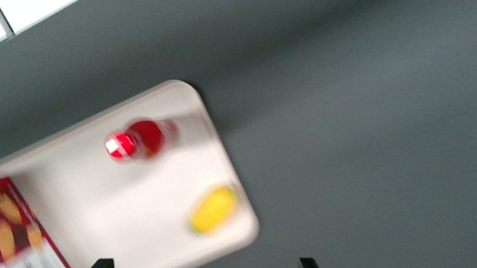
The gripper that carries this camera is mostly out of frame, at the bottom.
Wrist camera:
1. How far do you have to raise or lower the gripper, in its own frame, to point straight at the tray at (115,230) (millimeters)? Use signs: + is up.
-105
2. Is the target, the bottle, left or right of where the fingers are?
left
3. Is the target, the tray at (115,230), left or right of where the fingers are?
left
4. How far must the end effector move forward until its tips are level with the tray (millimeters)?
323
